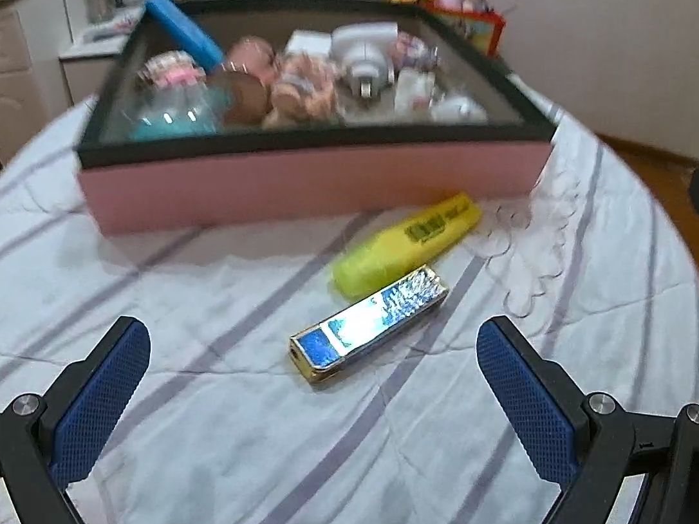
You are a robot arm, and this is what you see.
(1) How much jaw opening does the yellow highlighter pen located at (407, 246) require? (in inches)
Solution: 1.0 inches
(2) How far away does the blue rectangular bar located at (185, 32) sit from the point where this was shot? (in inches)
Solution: 12.2 inches
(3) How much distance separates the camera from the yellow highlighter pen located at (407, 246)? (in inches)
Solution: 7.8 inches
